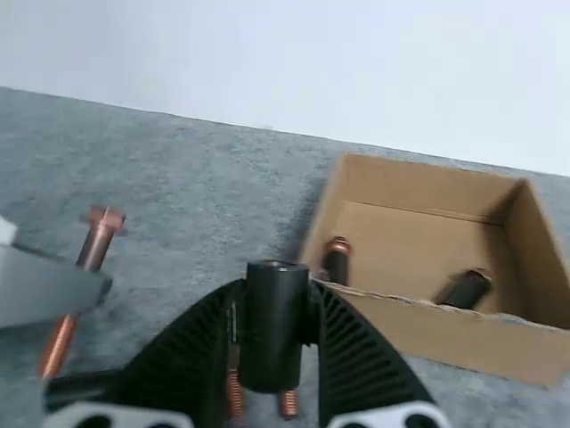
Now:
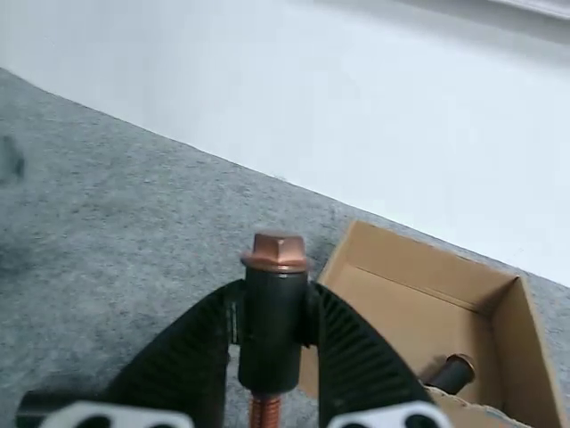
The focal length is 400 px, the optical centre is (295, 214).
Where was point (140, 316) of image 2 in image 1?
[147, 291]
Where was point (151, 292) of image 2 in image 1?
[154, 266]
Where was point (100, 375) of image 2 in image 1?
[118, 354]
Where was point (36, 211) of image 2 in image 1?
[27, 210]
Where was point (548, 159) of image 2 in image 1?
[541, 48]
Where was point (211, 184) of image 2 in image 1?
[197, 148]
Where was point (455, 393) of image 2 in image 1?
[470, 307]
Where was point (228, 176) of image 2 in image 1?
[213, 137]
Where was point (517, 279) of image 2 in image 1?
[525, 182]
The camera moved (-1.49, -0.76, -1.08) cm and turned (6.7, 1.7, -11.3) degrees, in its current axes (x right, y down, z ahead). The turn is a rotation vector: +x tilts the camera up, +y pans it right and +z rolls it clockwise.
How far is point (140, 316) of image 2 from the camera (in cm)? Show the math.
In image 1: (147, 291)
Lens distortion: small
Corrected for the turn = (147, 291) rotated by (-6.7, -1.7, 11.3) degrees = (112, 308)
Parallax in x = 112 − 140 = -28 px
Pixels from centre = 112 − 295 = -183 px
Depth = (focal length × move right − pixels from centre × move ahead) ÷ parallax = (400 × (-1.49) − (-183) × (-1.08)) ÷ (-28) = (-596 − 197.64) ÷ (-28) = -793.64 ÷ (-28) = 28.3 cm
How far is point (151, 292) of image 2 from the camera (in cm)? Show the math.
In image 1: (154, 266)
Lens distortion: small
Corrected for the turn = (154, 266) rotated by (-6.7, -1.7, 11.3) degrees = (125, 284)
Parallax in x = 125 − 151 = -26 px
Pixels from centre = 125 − 295 = -170 px
Depth = (focal length × move right − pixels from centre × move ahead) ÷ parallax = (400 × (-1.49) − (-170) × (-1.08)) ÷ (-26) = (-596 − 183.6) ÷ (-26) = -779.6 ÷ (-26) = 30.0 cm
